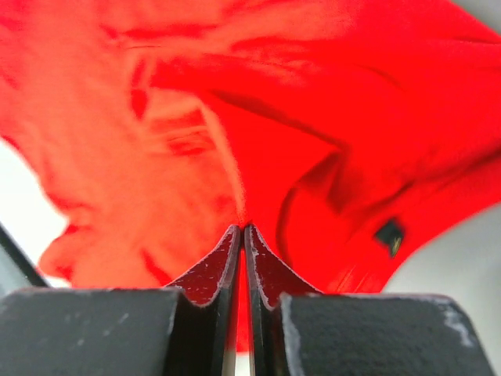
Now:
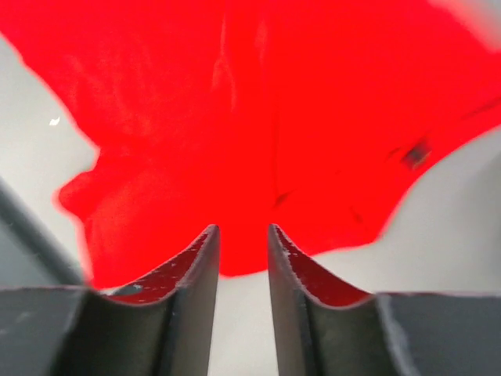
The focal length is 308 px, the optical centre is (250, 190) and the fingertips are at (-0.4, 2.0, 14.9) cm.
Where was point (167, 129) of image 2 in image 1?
[115, 194]
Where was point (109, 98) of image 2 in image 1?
[65, 164]
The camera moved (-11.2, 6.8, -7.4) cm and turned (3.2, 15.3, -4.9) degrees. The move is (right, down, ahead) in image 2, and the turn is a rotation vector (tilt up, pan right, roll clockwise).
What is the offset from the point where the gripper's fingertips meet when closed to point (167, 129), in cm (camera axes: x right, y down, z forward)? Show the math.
Match in image 1: (115, 194)
Lens distortion: small
Without the rotation = (115, 194) rotated by (-3.2, -15.3, 4.9) degrees = (0, 196)
Shift in x = 0 - 167 = -167 px
Pixels from centre = 0 - 250 = -250 px
Depth = (focal length * move right - pixels from centre * move ahead) / shift = (308 * (-11.2) - (-250) * (-7.4)) / (-167) = (-3449.6 - 1850) / (-167) = -5299.6 / (-167) = 31.7 cm
Right of the camera = (x - centre x) * depth / focal length = (167 - 250) * 31.7 / 308 = -8.5 cm
Down from the camera = (y - centre y) * depth / focal length = (129 - 190) * 31.7 / 308 = -6.3 cm
From the fingertips = (right, down, depth) - fingertips = (-8.5, -6.3, 31.7) - (-0.4, 2.0, 14.9) = (-8.1, -8.3, 16.8) cm
Between the fingers? no
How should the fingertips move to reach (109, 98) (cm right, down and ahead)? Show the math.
Match in image 1: (65, 164)
Lens distortion: small
Without the rotation = (65, 164) rotated by (-3.2, -15.3, 4.9) degrees = (-67, 154)
Shift in x = -67 - 109 = -176 px
Pixels from centre = -67 - 250 = -317 px
Depth = (focal length * move right - pixels from centre * move ahead) / shift = (308 * (-11.2) - (-317) * (-7.4)) / (-176) = (-3449.6 - 2345.8) / (-176) = -5795.4 / (-176) = 32.9 cm
Right of the camera: about -15.3 cm
Down from the camera: about -10.0 cm
From the fingertips = (right, down, depth) - fingertips = (-15.3, -10.0, 32.9) - (-0.4, 2.0, 14.9) = (-14.9, -12.0, 18.0) cm
Between the fingers? no
